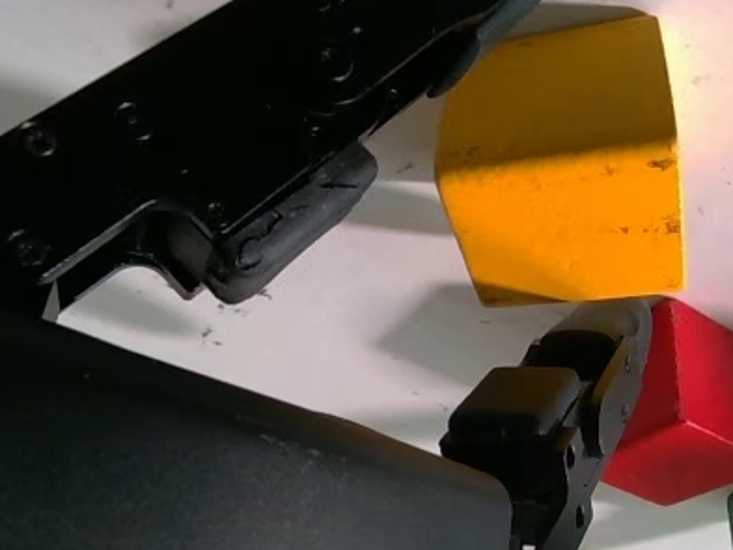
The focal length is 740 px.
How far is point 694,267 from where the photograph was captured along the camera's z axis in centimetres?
21.8

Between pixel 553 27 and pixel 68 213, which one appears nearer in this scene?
pixel 68 213

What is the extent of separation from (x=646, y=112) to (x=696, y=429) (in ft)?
0.351

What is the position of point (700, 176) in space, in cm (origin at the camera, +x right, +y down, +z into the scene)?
(9.1, -2.7, 19.1)

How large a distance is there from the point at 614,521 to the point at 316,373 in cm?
17.6

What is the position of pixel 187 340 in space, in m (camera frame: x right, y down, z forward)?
(-0.069, 0.026, 0.296)

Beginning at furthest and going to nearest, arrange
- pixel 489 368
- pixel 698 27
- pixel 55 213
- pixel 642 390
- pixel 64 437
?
pixel 489 368
pixel 642 390
pixel 698 27
pixel 55 213
pixel 64 437

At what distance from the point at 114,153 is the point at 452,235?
156mm

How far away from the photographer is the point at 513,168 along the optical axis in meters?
0.142

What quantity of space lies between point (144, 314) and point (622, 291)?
190mm

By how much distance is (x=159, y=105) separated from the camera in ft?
0.272

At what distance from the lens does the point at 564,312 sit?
0.796ft

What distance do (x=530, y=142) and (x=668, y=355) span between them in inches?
4.22

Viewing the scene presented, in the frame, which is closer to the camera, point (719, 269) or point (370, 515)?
point (370, 515)

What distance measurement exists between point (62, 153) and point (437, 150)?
0.283ft

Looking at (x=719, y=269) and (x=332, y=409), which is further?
(x=332, y=409)

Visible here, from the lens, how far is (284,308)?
26.8cm

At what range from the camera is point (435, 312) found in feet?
0.837

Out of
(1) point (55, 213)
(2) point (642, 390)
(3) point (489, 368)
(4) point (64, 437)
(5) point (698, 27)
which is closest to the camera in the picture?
(4) point (64, 437)

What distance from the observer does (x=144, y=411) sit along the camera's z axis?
0.199ft

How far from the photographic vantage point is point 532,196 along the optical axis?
0.479 ft

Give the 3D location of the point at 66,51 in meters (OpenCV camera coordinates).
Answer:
(-0.077, -0.058, 0.201)

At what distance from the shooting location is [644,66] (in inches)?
5.79
